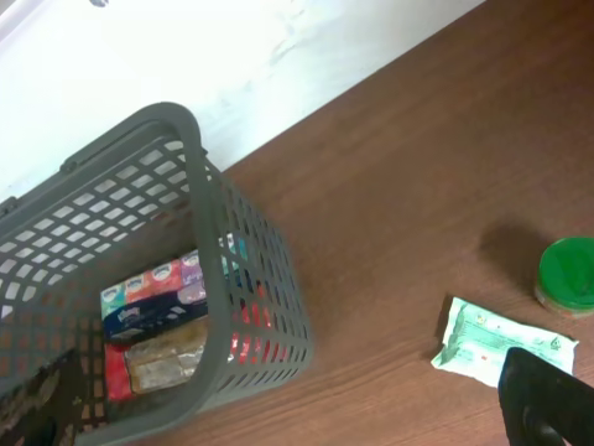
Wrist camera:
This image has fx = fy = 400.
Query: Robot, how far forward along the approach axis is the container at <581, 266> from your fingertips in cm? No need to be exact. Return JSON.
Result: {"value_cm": 25}
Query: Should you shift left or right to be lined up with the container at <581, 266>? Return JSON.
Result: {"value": "right"}
